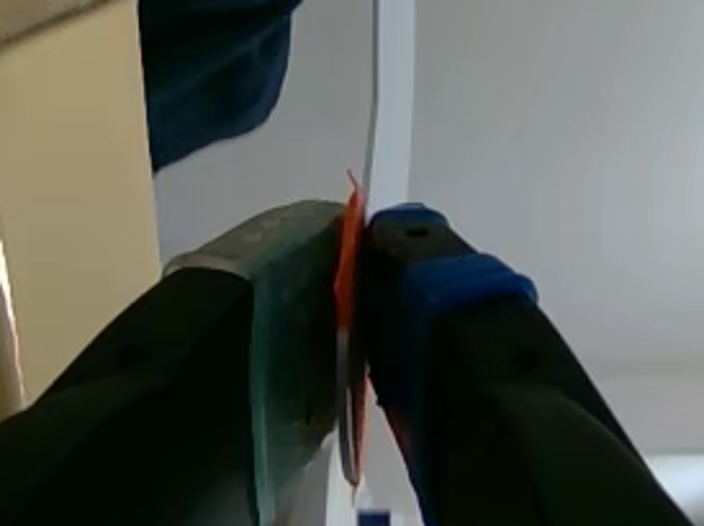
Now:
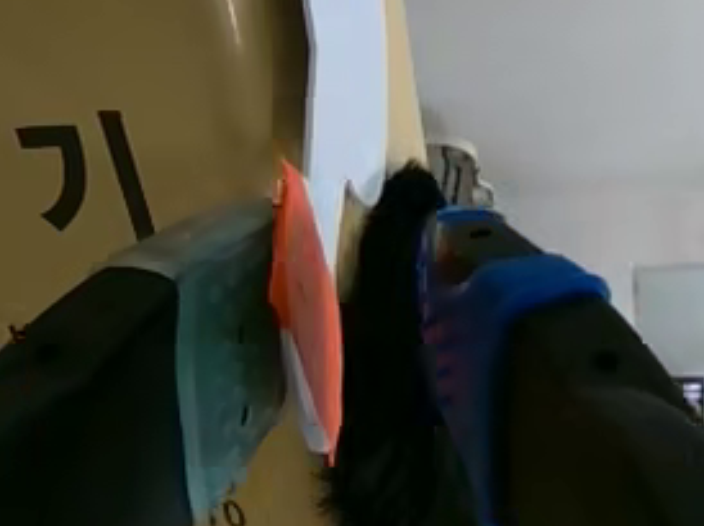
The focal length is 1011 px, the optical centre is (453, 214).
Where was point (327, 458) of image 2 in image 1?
out of view
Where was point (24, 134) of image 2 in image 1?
out of view
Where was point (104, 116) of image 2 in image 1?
out of view
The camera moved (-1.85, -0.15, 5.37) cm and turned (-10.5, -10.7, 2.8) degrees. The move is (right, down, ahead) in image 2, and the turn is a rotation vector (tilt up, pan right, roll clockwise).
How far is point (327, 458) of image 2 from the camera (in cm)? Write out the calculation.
Same point in image 1: out of view, so can't triangulate
Depth by eye ≈ 15.0 cm
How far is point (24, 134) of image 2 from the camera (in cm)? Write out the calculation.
Same point in image 1: out of view, so can't triangulate
Depth by eye ≈ 13.1 cm
